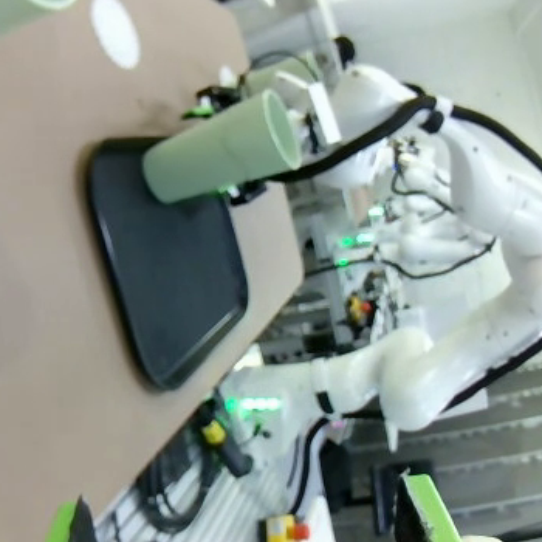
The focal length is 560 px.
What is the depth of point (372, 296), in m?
2.497
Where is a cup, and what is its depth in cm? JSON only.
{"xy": [248, 144], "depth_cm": 55.3}
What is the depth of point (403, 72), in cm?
405.6
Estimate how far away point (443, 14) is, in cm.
374.5
